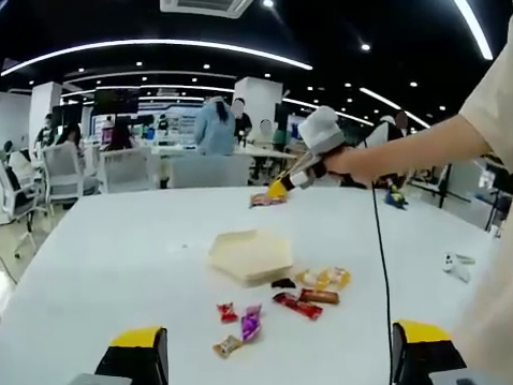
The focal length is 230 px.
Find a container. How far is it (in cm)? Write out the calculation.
Position in the image: (251, 254)
Edge pixels: (210, 263), (292, 252)
Apparent size = √((292 - 210)² + (263 - 252)²) = 83 px
True size ≈ 20.3 cm
Distance = focal length · true size / apparent size = 230 · 20.3 / 83 = 56.3 cm
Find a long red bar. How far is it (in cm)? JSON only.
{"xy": [298, 304], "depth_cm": 41.9}
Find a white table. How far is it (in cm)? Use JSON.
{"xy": [108, 268], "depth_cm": 42.1}
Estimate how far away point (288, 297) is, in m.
0.43
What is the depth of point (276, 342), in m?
0.34
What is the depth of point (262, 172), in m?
4.61
